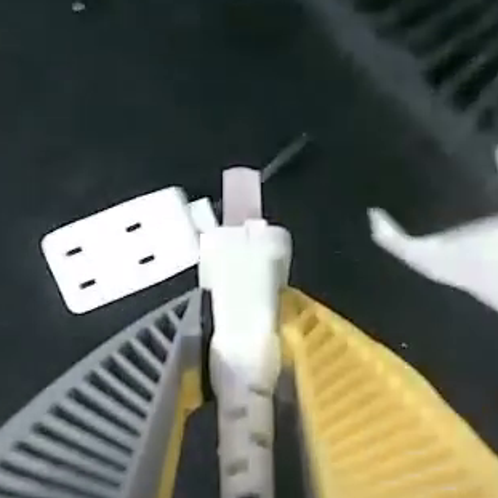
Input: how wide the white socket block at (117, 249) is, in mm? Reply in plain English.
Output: The real width of the white socket block at (117, 249) is roughly 31 millimetres.
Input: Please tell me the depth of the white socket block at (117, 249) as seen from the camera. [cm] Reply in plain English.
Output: The white socket block at (117, 249) is at a depth of 25.5 centimetres.
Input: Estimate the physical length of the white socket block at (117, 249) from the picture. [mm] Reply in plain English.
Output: The actual length of the white socket block at (117, 249) is close to 52 millimetres.
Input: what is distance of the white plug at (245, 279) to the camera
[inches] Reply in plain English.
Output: In camera coordinates, the white plug at (245, 279) has a depth of 4.9 inches.
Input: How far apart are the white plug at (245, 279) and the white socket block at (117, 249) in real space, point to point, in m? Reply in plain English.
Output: Taking depth into account, the white plug at (245, 279) and the white socket block at (117, 249) are 0.139 metres apart.
